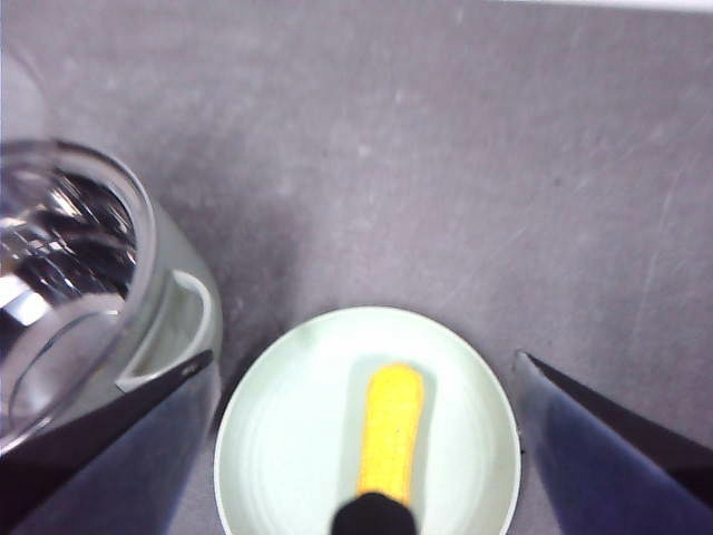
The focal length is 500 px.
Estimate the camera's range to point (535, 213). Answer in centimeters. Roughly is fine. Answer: ~45 cm
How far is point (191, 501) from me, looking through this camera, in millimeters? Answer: ~350 mm
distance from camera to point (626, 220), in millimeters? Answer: ~437 mm
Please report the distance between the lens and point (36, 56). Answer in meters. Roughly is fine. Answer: ~0.66 m
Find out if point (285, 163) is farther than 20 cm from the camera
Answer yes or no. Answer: Yes
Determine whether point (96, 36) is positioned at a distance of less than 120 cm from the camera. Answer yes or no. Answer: Yes
